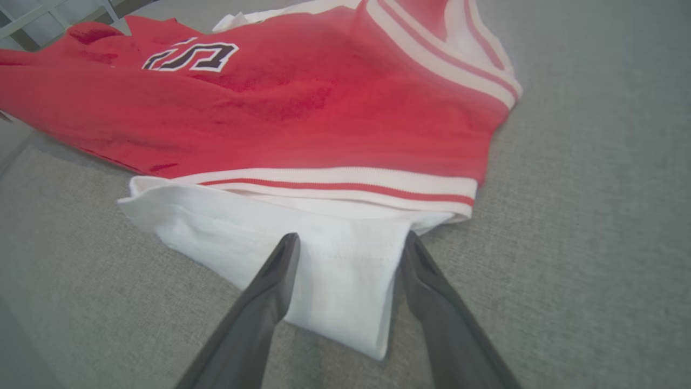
- measured depth of point [625, 288]: 0.08m
- point [553, 98] distance from viewpoint: 0.13m
- farther of point [257, 315] and point [53, 152]: point [53, 152]
- point [415, 356] camera depth: 0.09m
